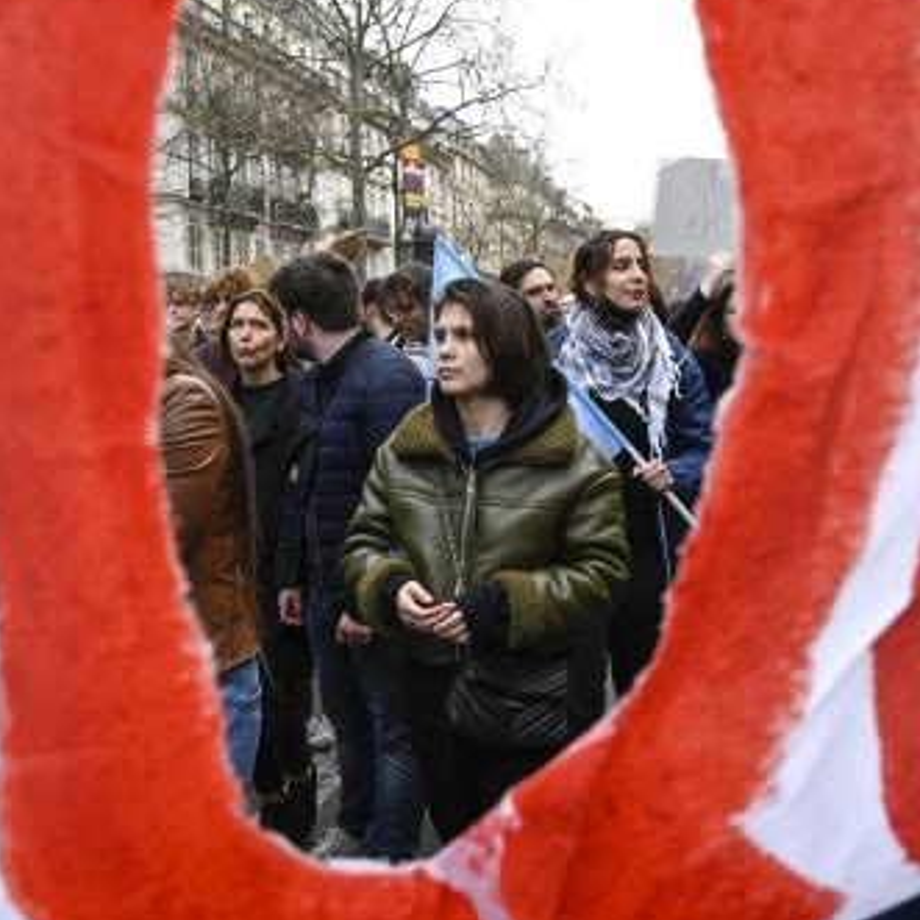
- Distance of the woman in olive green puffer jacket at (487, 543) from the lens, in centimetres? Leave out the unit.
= 414.1
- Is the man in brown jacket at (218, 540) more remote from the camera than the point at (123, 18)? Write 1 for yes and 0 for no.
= 1
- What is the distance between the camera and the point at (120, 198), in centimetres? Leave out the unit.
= 290.6
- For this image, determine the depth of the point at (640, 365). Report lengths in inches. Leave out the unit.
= 212.3
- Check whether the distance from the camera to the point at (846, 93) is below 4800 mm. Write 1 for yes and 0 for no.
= 1
